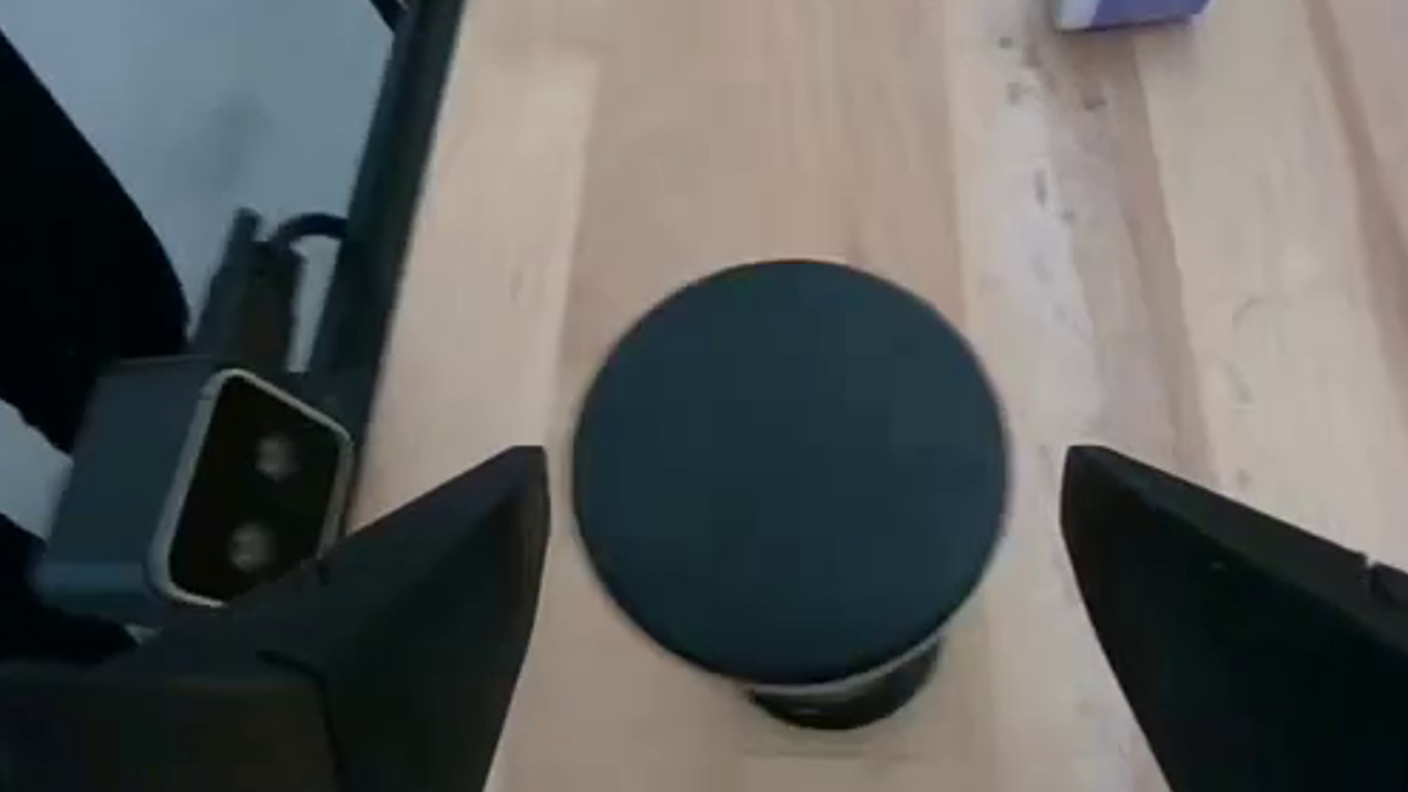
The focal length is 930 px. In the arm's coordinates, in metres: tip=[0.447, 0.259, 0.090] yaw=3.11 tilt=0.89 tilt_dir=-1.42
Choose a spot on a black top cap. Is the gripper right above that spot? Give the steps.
Black top cap: pixel (790, 478)
Where the gripper would land: (802, 487)
Error right in the picture ≈ 0.000 m
Error up in the picture ≈ -0.005 m
Picture right, in the arm's axes = (cos(yaw), sin(yaw)) = (cos(3.11), sin(3.11)) = (-1.000, 0.032)
Picture up, in the arm's axes = (-sin(yaw), cos(yaw)) = (-0.032, -1.000)
Move = error right × picture right + error up × picture up = 0.000 × (-1.000, 0.032) + (-0.005) × (-0.032, -1.000) = (0.000, 0.005) m
Target = tip + move = (0.447, 0.259) + (0.000, 0.005) = (0.447, 0.264) m
Distance to move = √(0.000² + 0.005²) = 0.005 m
Lined up (within 0.02 m)? 0.005 < 0.02, so yes
